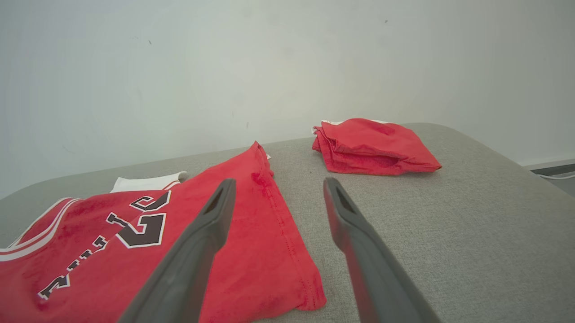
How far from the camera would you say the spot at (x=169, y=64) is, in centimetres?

53.6 centimetres

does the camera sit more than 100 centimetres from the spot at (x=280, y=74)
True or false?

false

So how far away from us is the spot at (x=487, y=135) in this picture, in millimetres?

629 millimetres

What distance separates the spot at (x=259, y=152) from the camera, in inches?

14.3 inches

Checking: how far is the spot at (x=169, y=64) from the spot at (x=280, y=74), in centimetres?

27.3 centimetres

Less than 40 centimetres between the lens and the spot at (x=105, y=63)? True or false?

false

